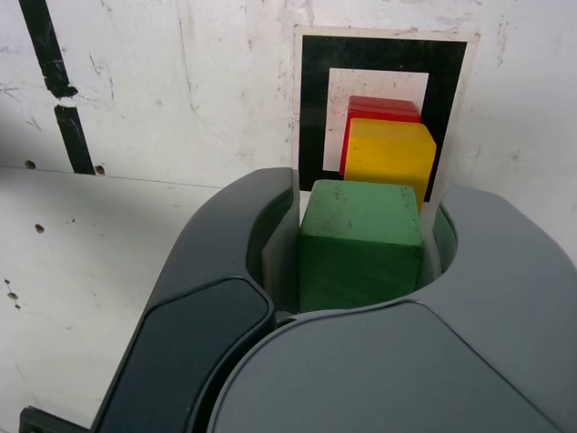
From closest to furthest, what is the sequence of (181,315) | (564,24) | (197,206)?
(181,315), (564,24), (197,206)

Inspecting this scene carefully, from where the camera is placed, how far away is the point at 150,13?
22.6 centimetres

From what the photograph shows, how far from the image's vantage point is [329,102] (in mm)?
236

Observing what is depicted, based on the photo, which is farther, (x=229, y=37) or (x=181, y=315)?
(x=229, y=37)

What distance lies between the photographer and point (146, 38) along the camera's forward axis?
23.4cm

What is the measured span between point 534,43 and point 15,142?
37.9cm

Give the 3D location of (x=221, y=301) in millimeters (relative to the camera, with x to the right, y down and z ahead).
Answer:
(-14, 17, 72)

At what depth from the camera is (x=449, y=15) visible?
0.662ft

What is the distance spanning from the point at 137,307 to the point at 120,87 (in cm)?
22.1

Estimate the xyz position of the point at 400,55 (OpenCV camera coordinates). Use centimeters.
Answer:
(6.8, -9.8, 21.5)

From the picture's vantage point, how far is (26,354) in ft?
1.45

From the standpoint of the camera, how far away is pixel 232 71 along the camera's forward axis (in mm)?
236

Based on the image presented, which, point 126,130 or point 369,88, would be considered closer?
point 369,88

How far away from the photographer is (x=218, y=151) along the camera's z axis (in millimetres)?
266

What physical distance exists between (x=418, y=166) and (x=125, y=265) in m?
0.29

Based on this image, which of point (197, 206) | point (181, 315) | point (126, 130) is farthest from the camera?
point (197, 206)

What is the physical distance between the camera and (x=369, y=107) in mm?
205

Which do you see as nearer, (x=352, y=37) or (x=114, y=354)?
(x=352, y=37)

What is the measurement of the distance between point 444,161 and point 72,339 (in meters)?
0.44

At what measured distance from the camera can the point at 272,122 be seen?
0.25 meters

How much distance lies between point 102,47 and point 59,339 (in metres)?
0.35

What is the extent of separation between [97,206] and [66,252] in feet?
0.25

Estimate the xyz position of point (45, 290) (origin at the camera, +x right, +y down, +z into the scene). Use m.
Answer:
(-0.262, 0.080, 0.378)
